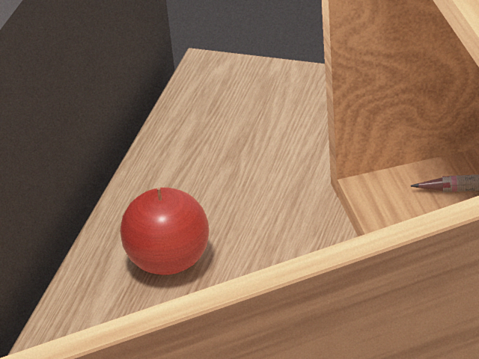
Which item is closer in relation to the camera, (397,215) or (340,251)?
(340,251)

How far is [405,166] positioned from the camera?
3.878 feet

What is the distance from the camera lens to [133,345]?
633 mm

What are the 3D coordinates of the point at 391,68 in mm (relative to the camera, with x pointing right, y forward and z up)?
(110, 1125, 80)

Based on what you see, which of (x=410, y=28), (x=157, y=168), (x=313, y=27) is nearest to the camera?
(x=410, y=28)

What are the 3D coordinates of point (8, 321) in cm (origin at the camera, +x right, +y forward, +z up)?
(-16.7, 112.5, -10.3)

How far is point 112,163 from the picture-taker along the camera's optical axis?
1281 mm

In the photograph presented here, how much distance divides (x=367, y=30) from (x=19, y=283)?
0.312 metres

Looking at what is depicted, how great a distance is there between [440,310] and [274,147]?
555mm

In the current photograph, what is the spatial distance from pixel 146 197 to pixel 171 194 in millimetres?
18

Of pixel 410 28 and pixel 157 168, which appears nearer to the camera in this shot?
pixel 410 28

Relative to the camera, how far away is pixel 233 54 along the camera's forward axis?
1.348 metres

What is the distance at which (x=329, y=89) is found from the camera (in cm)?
113.2

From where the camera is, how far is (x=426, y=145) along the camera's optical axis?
3.864ft

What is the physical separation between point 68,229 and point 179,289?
0.439 ft

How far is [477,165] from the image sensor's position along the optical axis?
1.176 m

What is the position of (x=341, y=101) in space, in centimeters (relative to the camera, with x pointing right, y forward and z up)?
(7.4, 113.2, 5.7)

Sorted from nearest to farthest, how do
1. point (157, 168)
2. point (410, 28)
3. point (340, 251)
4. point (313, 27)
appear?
point (340, 251) < point (410, 28) < point (157, 168) < point (313, 27)

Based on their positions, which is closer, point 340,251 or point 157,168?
point 340,251

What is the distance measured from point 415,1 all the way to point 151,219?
242 millimetres

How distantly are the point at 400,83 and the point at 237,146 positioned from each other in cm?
16.8

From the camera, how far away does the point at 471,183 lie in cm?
114.5

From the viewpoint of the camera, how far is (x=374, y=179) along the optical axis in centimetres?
117.3
